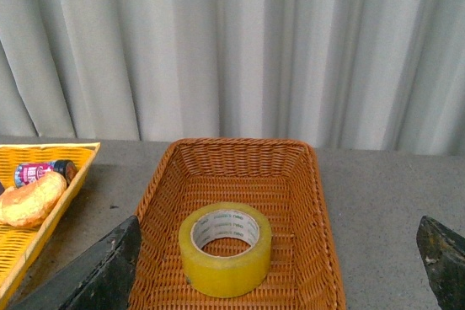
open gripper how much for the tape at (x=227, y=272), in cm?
10.2 cm
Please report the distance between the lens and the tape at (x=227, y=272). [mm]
357 mm
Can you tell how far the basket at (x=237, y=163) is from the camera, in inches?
23.2 in
